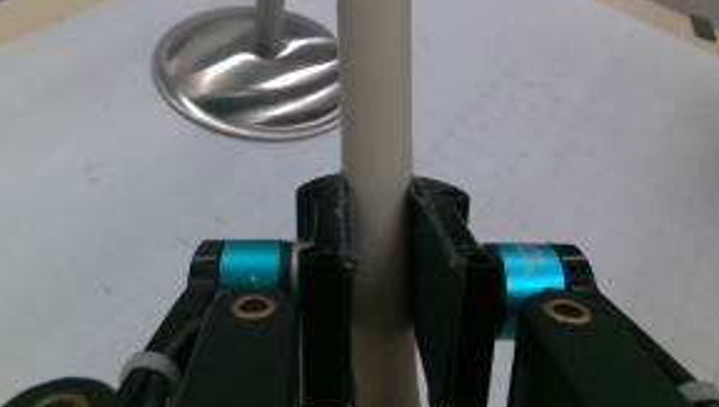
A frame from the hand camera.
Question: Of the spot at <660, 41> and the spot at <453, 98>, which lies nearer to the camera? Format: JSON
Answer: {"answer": "spot at <453, 98>"}

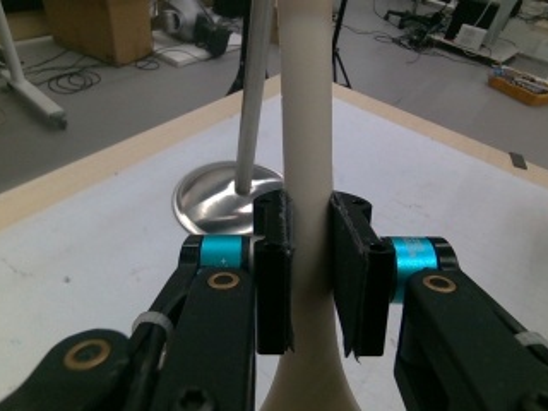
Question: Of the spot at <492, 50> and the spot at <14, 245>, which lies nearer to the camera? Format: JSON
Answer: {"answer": "spot at <14, 245>"}

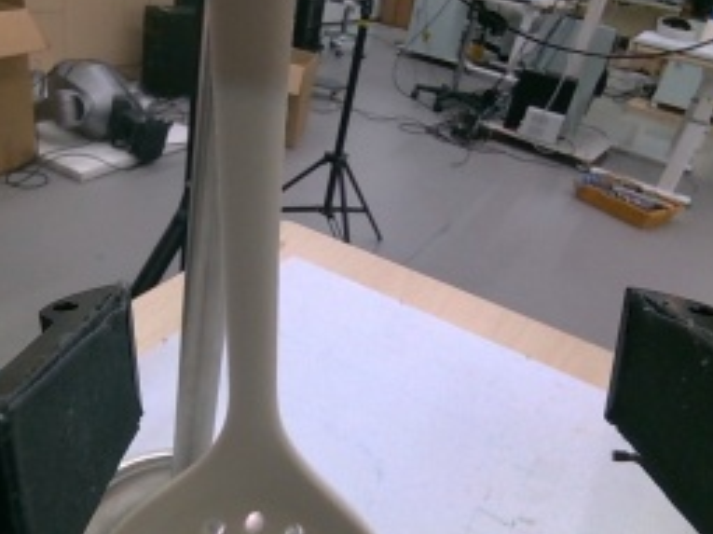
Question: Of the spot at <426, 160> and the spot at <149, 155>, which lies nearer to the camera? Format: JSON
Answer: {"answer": "spot at <149, 155>"}

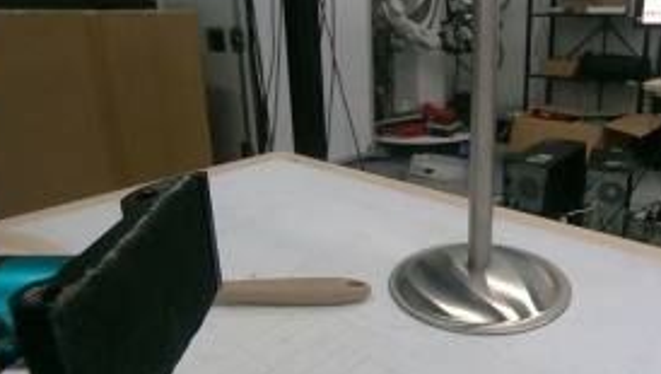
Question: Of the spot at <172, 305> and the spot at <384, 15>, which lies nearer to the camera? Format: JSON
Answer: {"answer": "spot at <172, 305>"}

